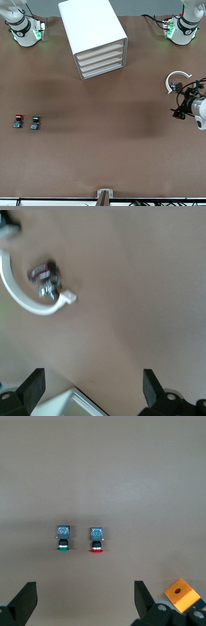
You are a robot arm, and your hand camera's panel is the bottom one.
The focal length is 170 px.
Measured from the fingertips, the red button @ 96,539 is 34 cm away.
